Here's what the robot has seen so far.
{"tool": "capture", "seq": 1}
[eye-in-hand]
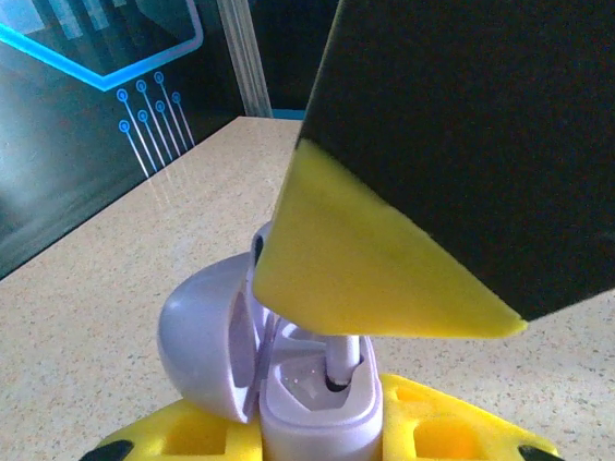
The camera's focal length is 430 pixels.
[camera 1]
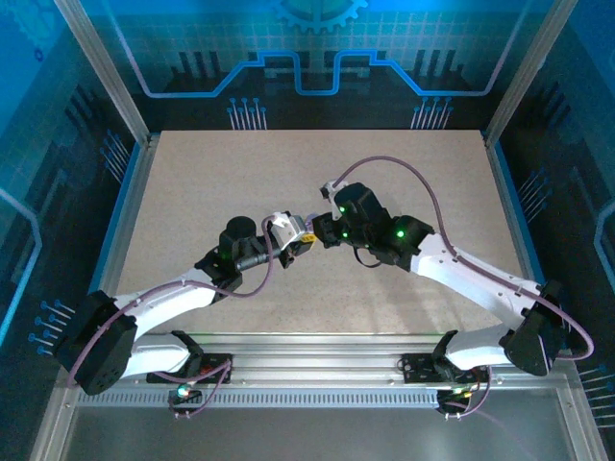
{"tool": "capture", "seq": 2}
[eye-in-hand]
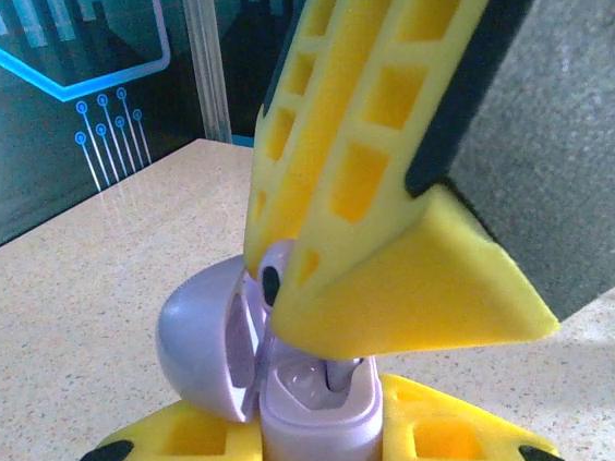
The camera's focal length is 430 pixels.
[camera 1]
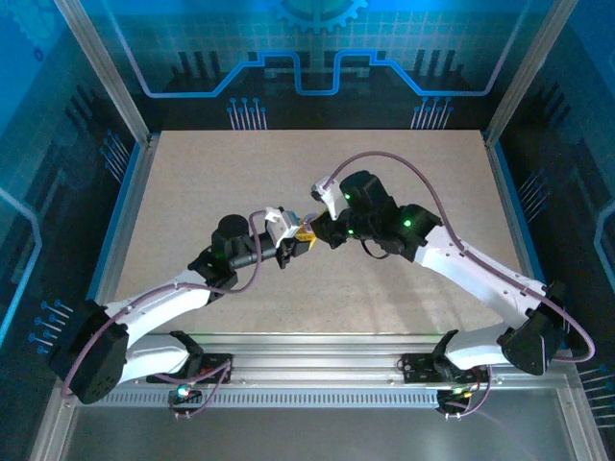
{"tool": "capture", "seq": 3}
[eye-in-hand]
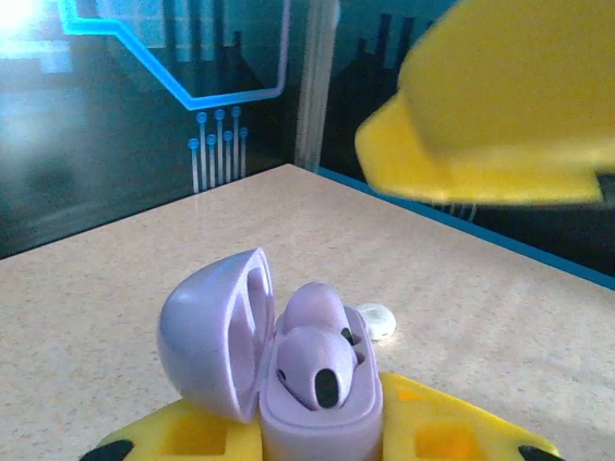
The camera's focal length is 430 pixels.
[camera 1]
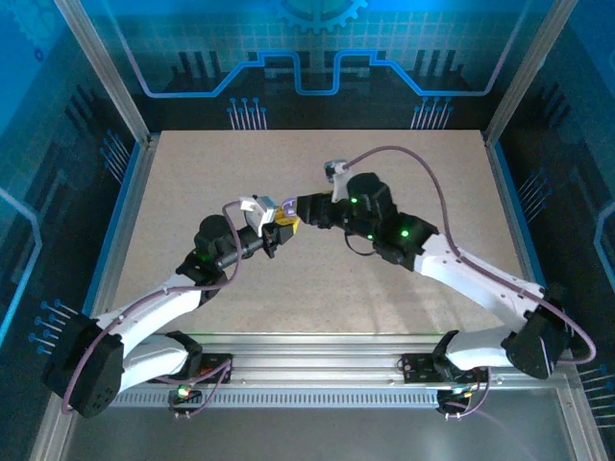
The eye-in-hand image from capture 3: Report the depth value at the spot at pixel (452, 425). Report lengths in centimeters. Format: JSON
{"answer_cm": 6.5}
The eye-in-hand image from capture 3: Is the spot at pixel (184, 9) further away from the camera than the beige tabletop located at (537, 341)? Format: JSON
{"answer": true}
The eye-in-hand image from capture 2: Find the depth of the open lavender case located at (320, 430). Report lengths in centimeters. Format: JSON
{"answer_cm": 5.9}
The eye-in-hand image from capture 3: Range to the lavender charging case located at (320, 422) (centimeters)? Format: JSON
{"answer_cm": 6.0}
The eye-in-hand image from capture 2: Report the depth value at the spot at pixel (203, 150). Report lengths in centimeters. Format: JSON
{"answer_cm": 78.9}
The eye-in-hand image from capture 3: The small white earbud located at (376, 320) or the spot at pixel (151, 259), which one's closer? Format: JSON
{"answer": "small white earbud located at (376, 320)"}
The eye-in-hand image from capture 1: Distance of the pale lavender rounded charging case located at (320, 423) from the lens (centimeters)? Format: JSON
{"answer_cm": 6.0}
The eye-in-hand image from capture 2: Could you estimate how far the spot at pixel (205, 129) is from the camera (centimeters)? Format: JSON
{"answer_cm": 85.0}
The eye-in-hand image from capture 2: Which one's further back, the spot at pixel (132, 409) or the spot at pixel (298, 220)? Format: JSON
{"answer": "spot at pixel (132, 409)"}
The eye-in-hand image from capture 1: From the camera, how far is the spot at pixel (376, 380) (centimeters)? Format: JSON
{"answer_cm": 6.9}
